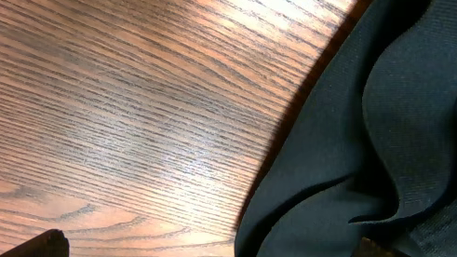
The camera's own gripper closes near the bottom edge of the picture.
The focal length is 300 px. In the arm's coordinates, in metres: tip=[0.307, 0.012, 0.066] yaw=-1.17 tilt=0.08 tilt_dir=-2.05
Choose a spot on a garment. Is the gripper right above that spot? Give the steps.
Garment: at (389, 172)
Going straight down, the gripper lands at: (204, 133)
Offset right in the picture ≈ 0.102 m
Offset up in the picture ≈ -0.020 m
Picture right, in the arm's axes = (cos(yaw), sin(yaw)) = (cos(-1.17), sin(-1.17)) = (0.390, -0.921)
Picture up, in the arm's axes = (-sin(yaw), cos(yaw)) = (0.921, 0.390)
Move = offset right × picture right + offset up × picture up = 0.102 × (0.390, -0.921) + (-0.020) × (0.921, 0.390) = (0.021, -0.102) m
Target = tip + move = (0.307, 0.012) + (0.021, -0.102) = (0.328, -0.090) m
Length of the move = √(0.021² + (-0.102)²) = 0.104 m
Lined up (within 0.02 m)? 0.104 ≥ 0.02, so no
